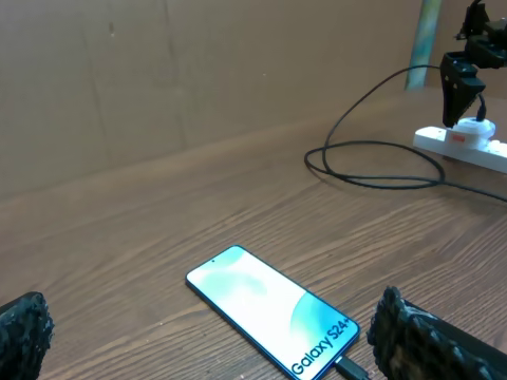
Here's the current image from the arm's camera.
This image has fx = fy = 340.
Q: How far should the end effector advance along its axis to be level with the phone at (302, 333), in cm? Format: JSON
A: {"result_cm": 12.9}
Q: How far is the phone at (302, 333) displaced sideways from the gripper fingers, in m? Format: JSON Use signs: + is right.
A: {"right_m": 0.070}
